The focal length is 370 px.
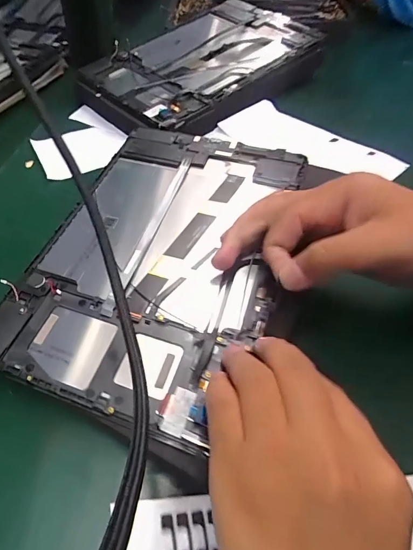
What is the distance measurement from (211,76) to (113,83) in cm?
9.9

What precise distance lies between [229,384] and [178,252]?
10.8cm

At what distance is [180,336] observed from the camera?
0.200m

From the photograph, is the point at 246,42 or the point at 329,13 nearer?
the point at 246,42

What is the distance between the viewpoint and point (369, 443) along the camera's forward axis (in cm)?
13.6

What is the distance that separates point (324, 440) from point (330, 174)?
22.7 centimetres

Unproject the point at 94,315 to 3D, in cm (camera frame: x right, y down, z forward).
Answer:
(-6.5, 2.4, 20.3)

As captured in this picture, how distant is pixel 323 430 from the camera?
13.3cm

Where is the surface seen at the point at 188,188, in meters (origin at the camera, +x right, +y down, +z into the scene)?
(-0.016, -0.064, 0.281)

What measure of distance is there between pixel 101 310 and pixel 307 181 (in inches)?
7.25

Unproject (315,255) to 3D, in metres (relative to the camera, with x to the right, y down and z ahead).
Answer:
(0.050, -0.009, 0.189)

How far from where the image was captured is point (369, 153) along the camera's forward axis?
35.7cm

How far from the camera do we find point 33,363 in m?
0.181

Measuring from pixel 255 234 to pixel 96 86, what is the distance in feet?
0.861

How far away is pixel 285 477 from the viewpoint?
124 millimetres

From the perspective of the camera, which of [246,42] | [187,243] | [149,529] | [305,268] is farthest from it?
[246,42]

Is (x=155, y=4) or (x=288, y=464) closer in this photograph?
(x=288, y=464)

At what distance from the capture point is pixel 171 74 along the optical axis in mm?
384

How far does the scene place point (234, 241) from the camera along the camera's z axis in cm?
22.1

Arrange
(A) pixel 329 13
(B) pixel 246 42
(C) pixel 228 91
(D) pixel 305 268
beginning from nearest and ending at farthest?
(D) pixel 305 268 → (C) pixel 228 91 → (B) pixel 246 42 → (A) pixel 329 13

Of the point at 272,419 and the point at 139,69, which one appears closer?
the point at 272,419

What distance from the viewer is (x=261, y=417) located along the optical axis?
0.455 ft

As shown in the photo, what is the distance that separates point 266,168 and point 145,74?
0.189 meters
